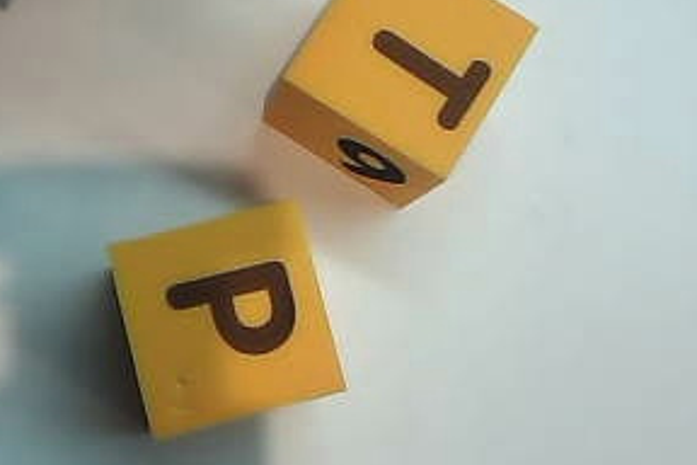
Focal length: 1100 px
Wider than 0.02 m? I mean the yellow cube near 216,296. Yes
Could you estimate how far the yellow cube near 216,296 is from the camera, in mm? 277 mm
